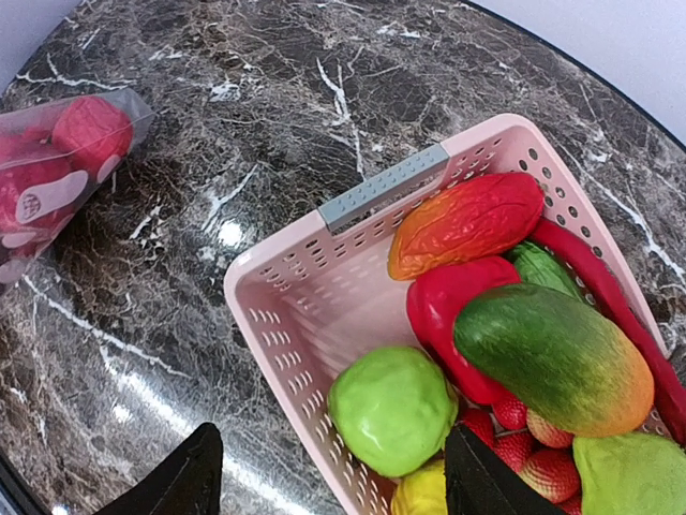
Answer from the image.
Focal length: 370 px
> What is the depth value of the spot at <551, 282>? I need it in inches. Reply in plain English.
The camera is separated from the spot at <551, 282> by 8.1 in.
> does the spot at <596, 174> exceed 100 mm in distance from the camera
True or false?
true
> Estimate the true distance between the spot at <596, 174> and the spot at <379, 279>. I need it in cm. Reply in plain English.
The Euclidean distance from the spot at <596, 174> to the spot at <379, 279> measures 22.7 cm.
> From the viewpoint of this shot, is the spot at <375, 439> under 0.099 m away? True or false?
false
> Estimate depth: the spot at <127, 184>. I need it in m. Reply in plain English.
In this image, the depth of the spot at <127, 184> is roughly 0.300 m.
